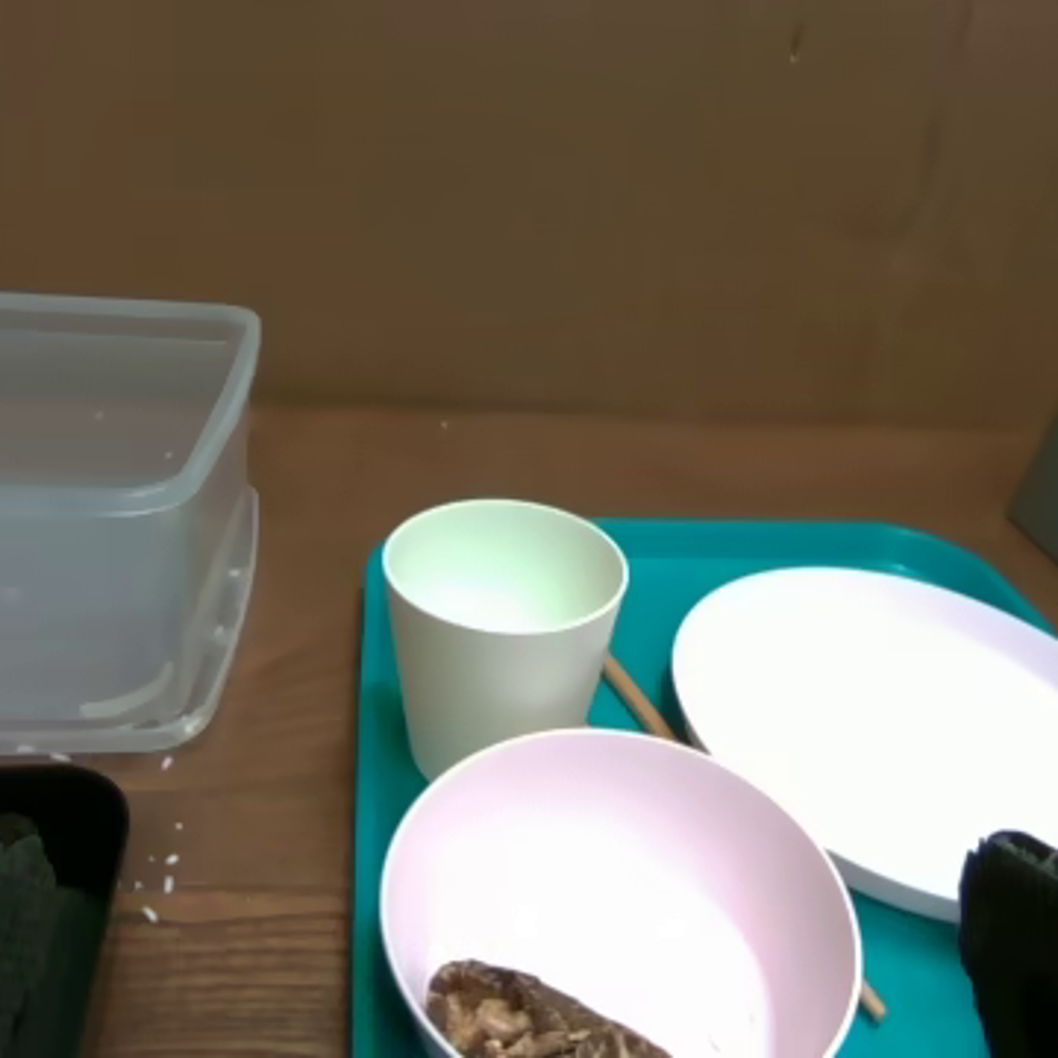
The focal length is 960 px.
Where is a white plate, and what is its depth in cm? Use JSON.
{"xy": [930, 730], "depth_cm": 37.3}
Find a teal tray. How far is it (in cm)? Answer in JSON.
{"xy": [689, 556], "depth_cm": 47.5}
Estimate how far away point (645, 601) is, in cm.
43.9
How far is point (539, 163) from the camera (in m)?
0.548
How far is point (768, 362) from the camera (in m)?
0.629
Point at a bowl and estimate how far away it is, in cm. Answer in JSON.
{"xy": [598, 865], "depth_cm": 28.9}
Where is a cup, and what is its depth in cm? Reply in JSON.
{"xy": [504, 571], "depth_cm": 33.4}
